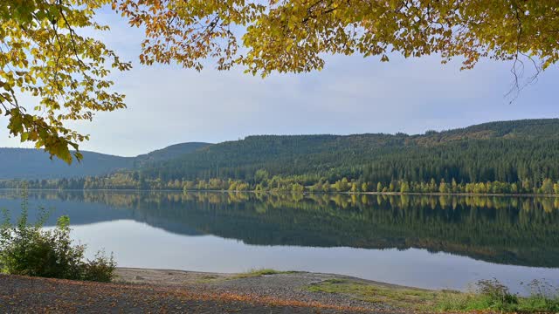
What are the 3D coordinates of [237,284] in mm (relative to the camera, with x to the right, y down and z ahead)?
(-1938, 5854, 20469)

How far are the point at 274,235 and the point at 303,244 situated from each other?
279 inches

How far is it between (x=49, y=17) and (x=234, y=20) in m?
4.42

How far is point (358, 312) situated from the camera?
9.70 metres

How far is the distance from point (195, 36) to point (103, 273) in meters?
11.4

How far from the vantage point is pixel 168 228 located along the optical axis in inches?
2537

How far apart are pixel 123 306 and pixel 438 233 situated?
1926 inches

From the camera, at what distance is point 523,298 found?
1459cm

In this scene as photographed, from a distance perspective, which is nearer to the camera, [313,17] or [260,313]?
[313,17]

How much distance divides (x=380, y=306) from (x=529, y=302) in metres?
5.33

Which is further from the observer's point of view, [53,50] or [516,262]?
[516,262]

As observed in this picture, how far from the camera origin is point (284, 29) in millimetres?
7883

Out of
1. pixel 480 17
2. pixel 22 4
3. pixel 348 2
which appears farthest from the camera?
pixel 480 17

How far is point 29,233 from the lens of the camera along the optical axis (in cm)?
1538

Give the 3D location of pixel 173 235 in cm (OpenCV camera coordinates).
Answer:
(-1316, 980, 5550)

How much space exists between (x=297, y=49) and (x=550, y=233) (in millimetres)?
50790

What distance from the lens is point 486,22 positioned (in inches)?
344

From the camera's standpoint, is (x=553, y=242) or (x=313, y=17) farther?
(x=553, y=242)

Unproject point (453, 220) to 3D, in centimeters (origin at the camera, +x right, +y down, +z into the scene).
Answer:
(2541, 923, 6525)

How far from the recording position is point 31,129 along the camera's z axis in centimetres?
426

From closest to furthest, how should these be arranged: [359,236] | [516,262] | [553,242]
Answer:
[516,262], [553,242], [359,236]

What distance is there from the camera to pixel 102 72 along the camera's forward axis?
10.1 m

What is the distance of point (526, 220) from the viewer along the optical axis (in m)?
62.4
